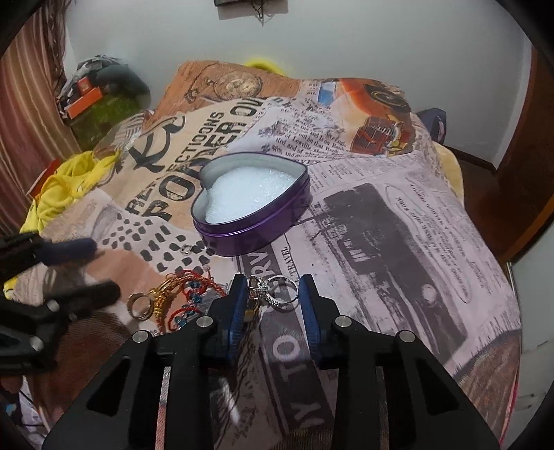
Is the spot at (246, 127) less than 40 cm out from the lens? Yes
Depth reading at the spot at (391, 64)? 83.1 cm
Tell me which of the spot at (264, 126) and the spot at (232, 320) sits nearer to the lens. The spot at (232, 320)
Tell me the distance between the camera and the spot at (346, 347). 6.5 cm
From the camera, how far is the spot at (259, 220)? 14.6 cm
